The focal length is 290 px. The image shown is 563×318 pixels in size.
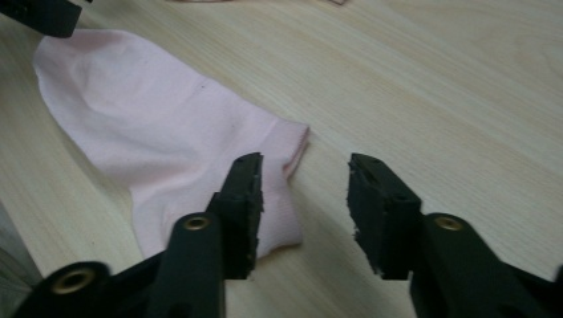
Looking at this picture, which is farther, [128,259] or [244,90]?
[244,90]

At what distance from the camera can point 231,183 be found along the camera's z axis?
0.262ft

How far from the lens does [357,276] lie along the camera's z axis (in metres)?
0.118

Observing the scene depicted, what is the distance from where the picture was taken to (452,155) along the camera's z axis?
136mm

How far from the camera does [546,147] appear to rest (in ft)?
0.436

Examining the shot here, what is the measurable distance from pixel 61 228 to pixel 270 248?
0.104 meters

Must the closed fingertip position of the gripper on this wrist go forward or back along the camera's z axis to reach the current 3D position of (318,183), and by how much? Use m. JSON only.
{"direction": "forward", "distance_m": 0.024}

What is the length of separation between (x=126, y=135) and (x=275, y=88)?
0.281 ft

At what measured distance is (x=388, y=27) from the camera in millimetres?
176

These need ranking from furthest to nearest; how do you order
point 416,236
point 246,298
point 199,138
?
point 199,138 → point 246,298 → point 416,236

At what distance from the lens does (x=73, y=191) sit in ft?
0.487

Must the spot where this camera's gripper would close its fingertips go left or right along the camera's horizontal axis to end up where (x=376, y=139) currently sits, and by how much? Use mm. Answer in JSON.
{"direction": "right", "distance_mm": 39}

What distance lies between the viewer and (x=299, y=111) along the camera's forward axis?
156 mm

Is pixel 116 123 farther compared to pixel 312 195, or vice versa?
pixel 116 123

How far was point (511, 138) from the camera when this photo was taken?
137 millimetres

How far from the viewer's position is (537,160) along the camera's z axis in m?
0.131

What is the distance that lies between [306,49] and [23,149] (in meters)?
0.174

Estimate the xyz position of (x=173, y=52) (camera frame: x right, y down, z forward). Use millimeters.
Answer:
(-70, -69, 186)

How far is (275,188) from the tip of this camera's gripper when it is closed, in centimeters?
2.3

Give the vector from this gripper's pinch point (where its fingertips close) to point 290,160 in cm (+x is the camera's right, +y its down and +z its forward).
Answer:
(-0.4, -0.5, 2.7)

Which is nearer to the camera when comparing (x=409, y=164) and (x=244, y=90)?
(x=409, y=164)

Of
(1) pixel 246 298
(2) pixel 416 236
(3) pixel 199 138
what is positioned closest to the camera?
(2) pixel 416 236

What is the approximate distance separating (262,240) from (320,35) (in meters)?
0.129

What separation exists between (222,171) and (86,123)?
3.29 inches

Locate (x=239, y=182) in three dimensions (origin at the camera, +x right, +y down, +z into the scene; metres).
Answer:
(-0.011, 0.007, 0.080)

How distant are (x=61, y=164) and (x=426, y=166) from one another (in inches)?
7.46

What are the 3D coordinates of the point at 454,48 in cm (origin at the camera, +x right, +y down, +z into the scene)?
(9.9, -6.3, 16.4)
